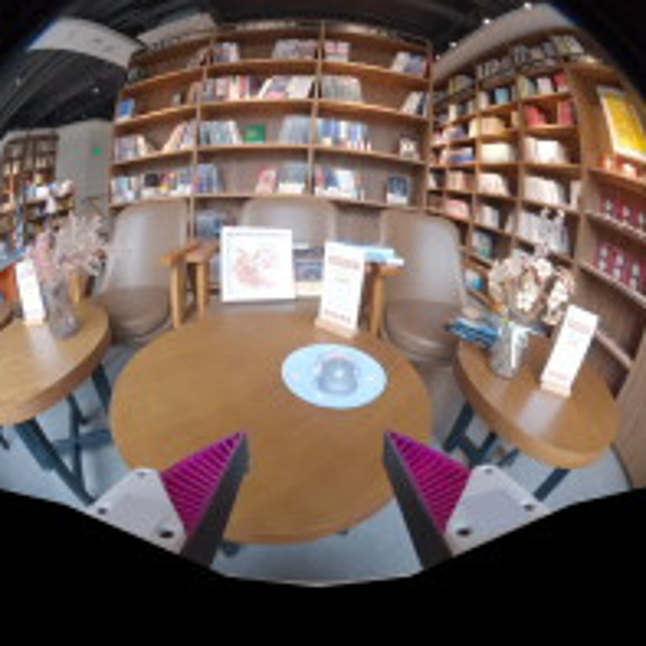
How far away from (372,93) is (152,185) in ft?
6.443

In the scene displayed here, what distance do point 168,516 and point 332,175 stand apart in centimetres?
212.3

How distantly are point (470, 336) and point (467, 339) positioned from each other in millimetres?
13

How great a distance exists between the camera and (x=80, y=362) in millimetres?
450

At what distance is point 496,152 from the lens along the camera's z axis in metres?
2.060

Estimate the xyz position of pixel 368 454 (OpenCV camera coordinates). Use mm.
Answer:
(67, 188, 380)

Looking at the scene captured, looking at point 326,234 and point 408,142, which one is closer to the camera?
point 326,234

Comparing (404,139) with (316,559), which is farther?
(404,139)

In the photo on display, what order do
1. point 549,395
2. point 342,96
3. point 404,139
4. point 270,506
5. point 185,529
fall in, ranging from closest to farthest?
point 185,529
point 270,506
point 549,395
point 342,96
point 404,139

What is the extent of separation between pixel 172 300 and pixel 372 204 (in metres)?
1.810

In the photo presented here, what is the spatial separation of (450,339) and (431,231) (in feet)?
2.007

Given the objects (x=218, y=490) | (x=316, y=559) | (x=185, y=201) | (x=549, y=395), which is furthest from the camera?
(x=185, y=201)

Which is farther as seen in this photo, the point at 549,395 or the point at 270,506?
the point at 549,395

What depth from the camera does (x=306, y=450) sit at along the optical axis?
376 millimetres

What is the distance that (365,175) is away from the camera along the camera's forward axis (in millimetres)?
2083

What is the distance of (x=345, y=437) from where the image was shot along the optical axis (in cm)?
40.6

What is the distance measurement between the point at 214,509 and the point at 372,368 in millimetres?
509

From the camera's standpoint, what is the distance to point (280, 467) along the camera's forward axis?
34.5 cm

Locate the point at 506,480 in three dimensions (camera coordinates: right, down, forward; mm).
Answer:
(72, 61, 81)

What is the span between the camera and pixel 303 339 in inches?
26.00

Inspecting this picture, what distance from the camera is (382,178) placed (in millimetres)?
2099

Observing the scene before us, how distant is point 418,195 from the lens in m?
2.014

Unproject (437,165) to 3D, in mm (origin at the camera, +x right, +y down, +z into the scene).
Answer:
(1678, -2296, 3483)
